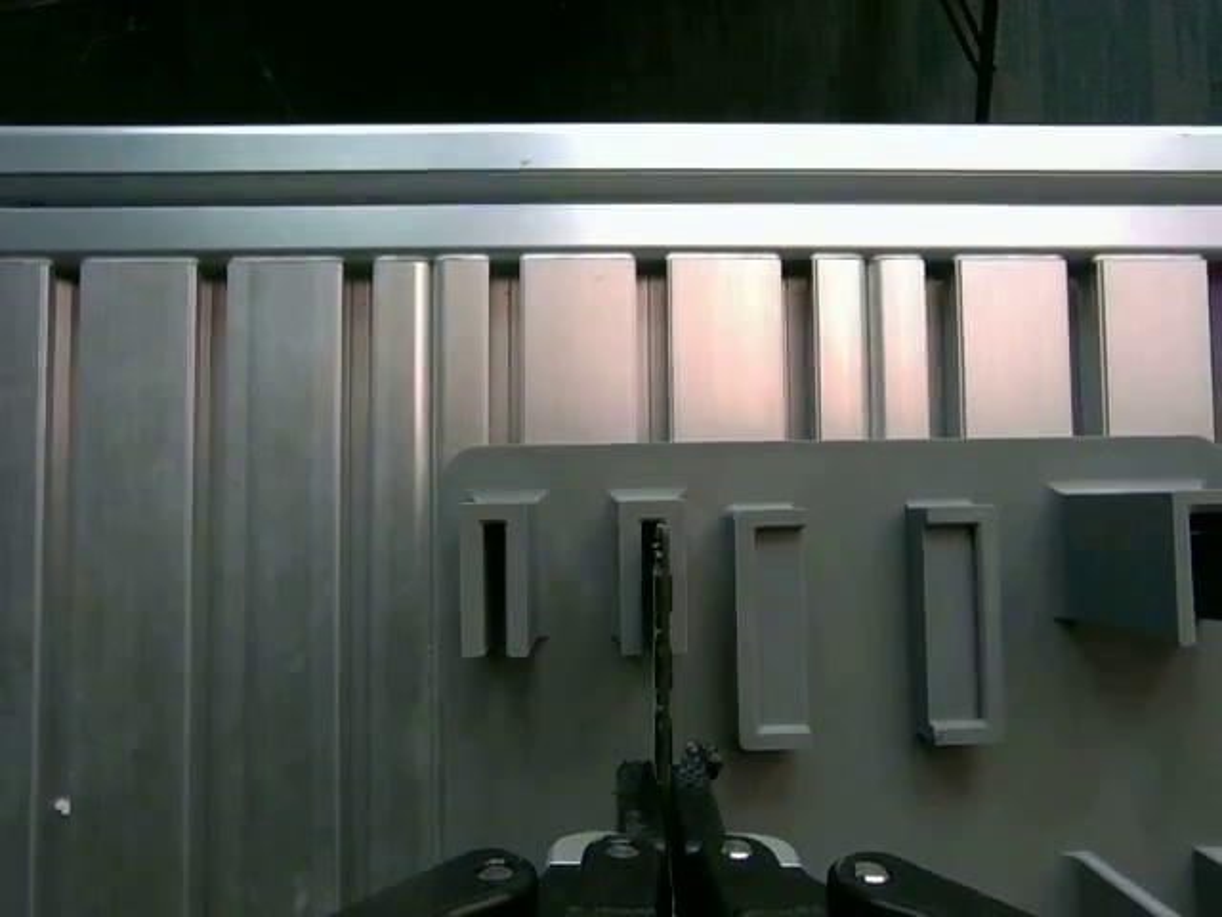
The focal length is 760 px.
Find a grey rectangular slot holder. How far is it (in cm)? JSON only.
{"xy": [951, 533], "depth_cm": 18.7}
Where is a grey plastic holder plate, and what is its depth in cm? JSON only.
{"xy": [1104, 759], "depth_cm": 19.5}
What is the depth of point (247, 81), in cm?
106.1
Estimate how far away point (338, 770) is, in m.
0.196
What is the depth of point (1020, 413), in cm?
20.4
